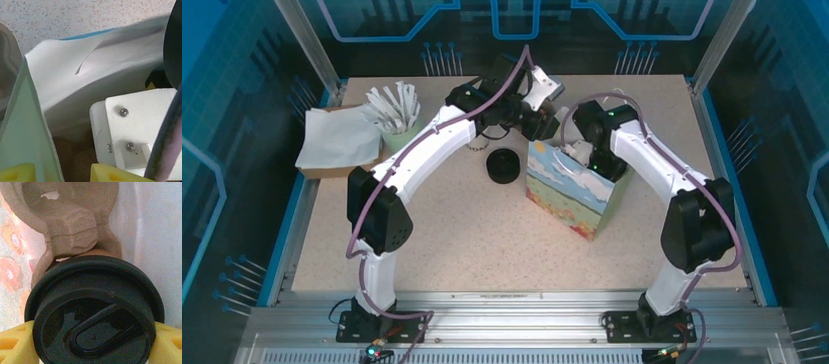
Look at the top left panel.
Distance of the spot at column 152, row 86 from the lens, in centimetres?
20.6 centimetres
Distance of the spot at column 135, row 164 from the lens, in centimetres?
15.0 centimetres
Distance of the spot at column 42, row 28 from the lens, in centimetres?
39.3 centimetres
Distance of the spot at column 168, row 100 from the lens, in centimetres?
16.2 centimetres
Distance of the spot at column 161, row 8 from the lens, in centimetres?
50.2 centimetres
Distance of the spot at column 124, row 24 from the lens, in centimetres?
45.7 centimetres
